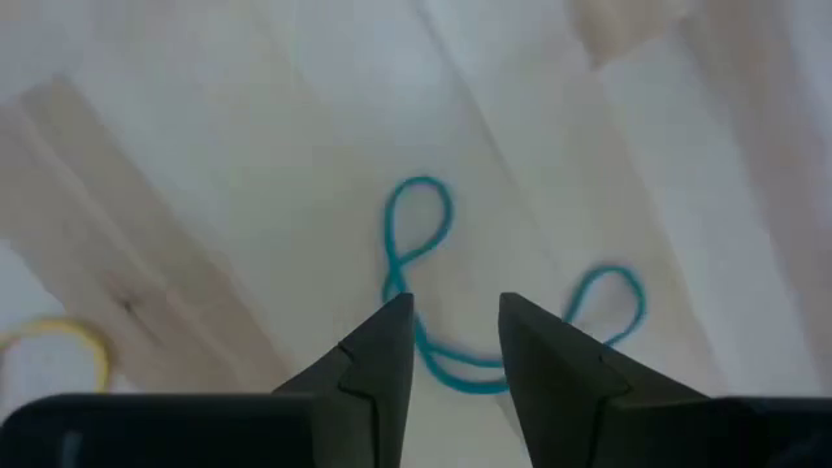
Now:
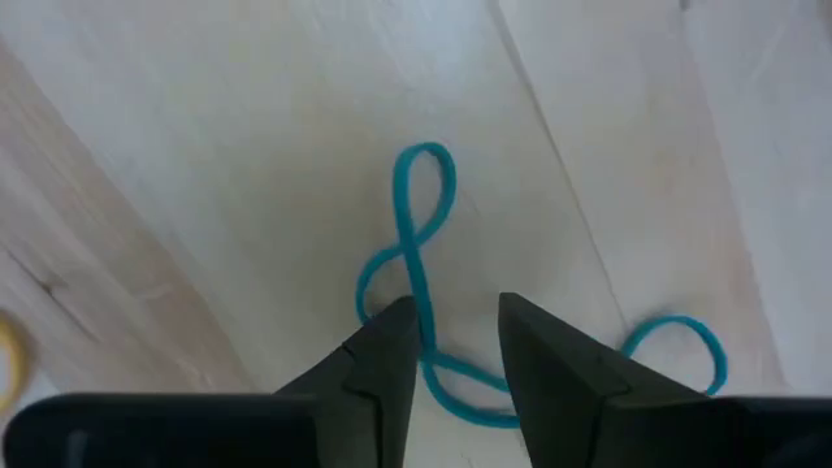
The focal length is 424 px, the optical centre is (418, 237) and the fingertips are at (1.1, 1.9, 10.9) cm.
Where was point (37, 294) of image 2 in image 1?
[118, 310]
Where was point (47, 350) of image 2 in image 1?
[125, 356]
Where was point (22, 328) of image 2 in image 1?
[106, 337]
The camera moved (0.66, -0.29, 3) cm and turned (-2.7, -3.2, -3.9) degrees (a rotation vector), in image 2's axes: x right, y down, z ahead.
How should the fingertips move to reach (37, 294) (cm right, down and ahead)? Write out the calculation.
In image 1: (118, 310)
Lens distortion: small
Corrected for the turn = (118, 310) rotated by (2.7, 3.2, 3.9) degrees = (150, 268)
Shift in x = 150 - 37 = 113 px
Pixels from centre = 150 - 418 = -268 px
Depth = (focal length × move right - pixels from centre × move ahead) / shift = (424 × 0.66 - (-268) × 3) / 113 = (279.84 - (-804)) / 113 = 1083.84 / 113 = 9.6 cm
Right of the camera = (x - centre x) × depth / focal length = (37 - 418) × 9.6 / 424 = -8.6 cm
Down from the camera = (y - centre y) × depth / focal length = (294 - 237) × 9.6 / 424 = 1.3 cm
Offset = (right, down, depth) - fingertips = (-8.6, 1.3, 9.6) - (1.1, 1.9, 10.9) = (-9.7, -0.6, -1.3) cm
Would the fingertips close on that exact spot? no
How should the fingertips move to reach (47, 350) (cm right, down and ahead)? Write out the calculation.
In image 1: (125, 356)
Lens distortion: small
Corrected for the turn = (125, 356) rotated by (2.7, 3.2, 3.9) degrees = (155, 312)
Shift in x = 155 - 47 = 108 px
Pixels from centre = 155 - 418 = -263 px
Depth = (focal length × move right - pixels from centre × move ahead) / shift = (424 × 0.66 - (-263) × 3) / 108 = (279.84 - (-789)) / 108 = 1068.84 / 108 = 9.9 cm
Right of the camera = (x - centre x) × depth / focal length = (47 - 418) × 9.9 / 424 = -8.7 cm
Down from the camera = (y - centre y) × depth / focal length = (350 - 237) × 9.9 / 424 = 2.6 cm
Offset = (right, down, depth) - fingertips = (-8.7, 2.6, 9.9) - (1.1, 1.9, 10.9) = (-9.8, 0.7, -1.0) cm
Would the fingertips close on that exact spot? no
